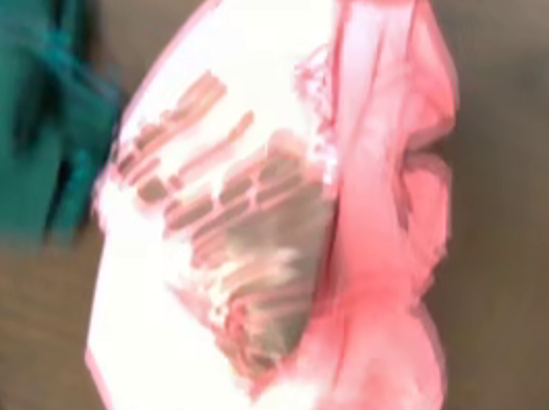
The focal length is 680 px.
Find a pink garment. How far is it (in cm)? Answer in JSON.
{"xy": [268, 367], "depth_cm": 23.0}
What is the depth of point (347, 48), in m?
0.28
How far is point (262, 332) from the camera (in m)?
0.23
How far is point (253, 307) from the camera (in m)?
0.23
